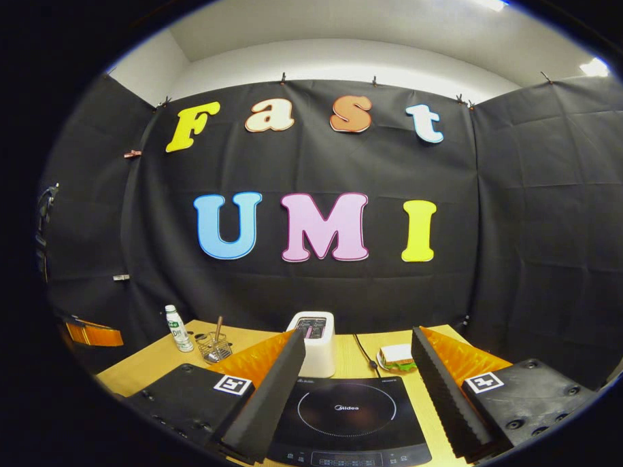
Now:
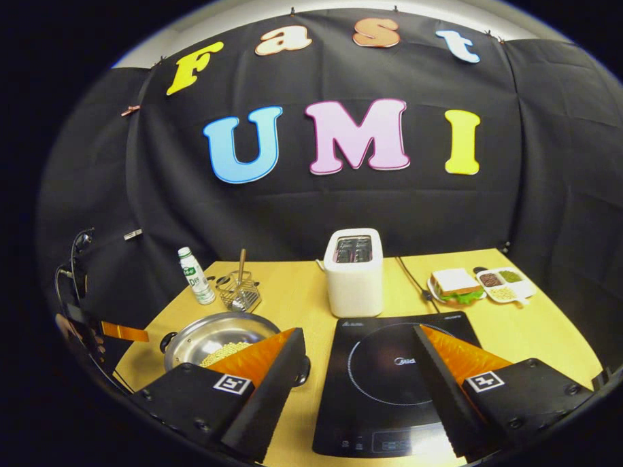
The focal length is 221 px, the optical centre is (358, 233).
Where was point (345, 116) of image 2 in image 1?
[314, 209]
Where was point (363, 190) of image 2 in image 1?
[326, 277]
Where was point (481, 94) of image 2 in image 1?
[440, 178]
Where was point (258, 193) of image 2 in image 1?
[236, 270]
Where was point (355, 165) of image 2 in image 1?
[320, 256]
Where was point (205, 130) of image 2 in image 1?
[195, 202]
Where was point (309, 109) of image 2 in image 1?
[284, 200]
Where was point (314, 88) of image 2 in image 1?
[291, 176]
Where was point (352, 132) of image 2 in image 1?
[319, 225]
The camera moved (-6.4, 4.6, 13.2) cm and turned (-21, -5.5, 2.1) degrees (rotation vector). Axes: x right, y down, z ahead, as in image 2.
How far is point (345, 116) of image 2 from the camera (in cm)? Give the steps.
In image 1: (314, 209)
Lens distortion: too large to triangulate
Depth: about 68.7 cm
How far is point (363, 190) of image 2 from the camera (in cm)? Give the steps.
In image 1: (326, 277)
Lens distortion: too large to triangulate
Depth: about 80.1 cm
